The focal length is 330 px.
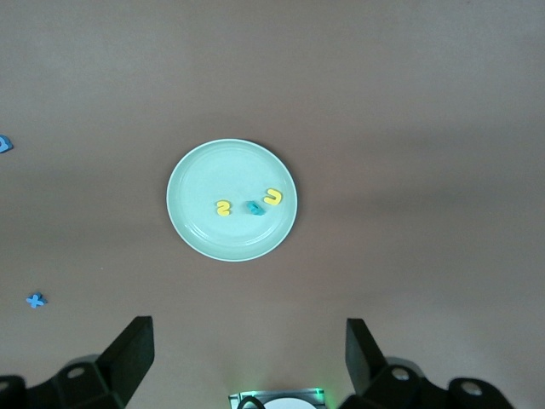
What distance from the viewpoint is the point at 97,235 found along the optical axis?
54.6 cm

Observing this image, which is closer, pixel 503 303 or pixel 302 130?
pixel 302 130

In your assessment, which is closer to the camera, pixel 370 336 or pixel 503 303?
pixel 370 336

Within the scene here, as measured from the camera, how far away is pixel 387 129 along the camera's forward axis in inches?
19.22

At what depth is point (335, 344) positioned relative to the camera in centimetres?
63.2

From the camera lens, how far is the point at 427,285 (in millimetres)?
585

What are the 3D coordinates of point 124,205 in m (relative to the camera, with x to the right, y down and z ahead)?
(-0.241, 0.000, 0.527)

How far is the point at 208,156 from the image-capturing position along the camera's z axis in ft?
1.61

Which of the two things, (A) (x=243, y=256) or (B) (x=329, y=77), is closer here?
(B) (x=329, y=77)

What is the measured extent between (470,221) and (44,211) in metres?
0.70

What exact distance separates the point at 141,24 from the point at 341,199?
37.9 cm

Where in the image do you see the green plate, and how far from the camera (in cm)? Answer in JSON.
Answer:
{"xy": [230, 240], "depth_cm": 54.4}

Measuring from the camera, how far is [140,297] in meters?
0.59

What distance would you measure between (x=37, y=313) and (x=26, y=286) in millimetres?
57

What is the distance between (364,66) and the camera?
457mm

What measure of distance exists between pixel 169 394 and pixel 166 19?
684 millimetres

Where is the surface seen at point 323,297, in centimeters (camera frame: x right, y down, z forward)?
(8.8, 16.6, 59.4)

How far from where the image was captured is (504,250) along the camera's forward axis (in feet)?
1.84
